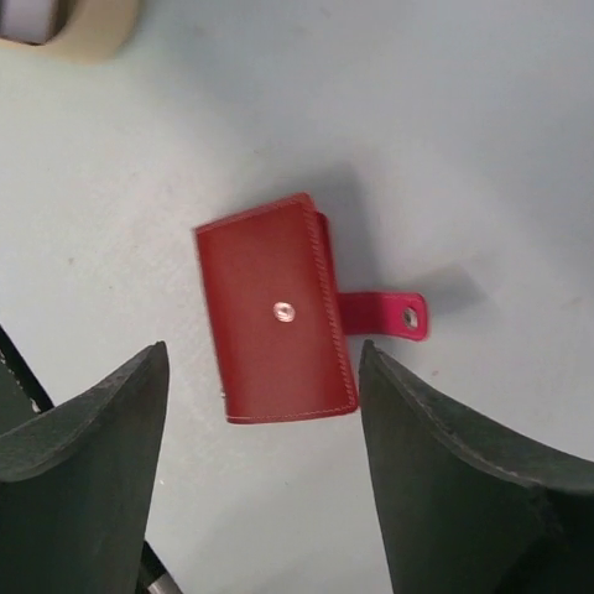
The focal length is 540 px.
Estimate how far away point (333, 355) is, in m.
0.242
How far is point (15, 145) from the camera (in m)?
0.355
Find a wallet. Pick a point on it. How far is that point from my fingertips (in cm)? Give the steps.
Where the fingertips would meet: at (262, 357), depth ~ 14.9 cm
Wallet: at (284, 321), depth ~ 25.2 cm
Ahead = object depth - fingertip depth = 25.2 - 14.9 = 10.3 cm
Right of the fingertips ~ 0.9 cm
Down from the fingertips ~ -0.6 cm
Straight-line distance = sqrt(ahead**2 + right**2 + down**2) = sqrt(10.3**2 + 0.9**2 + (-0.6)**2) = 10.4 cm
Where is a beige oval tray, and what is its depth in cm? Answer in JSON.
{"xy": [90, 37], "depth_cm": 28.0}
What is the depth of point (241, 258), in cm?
25.9
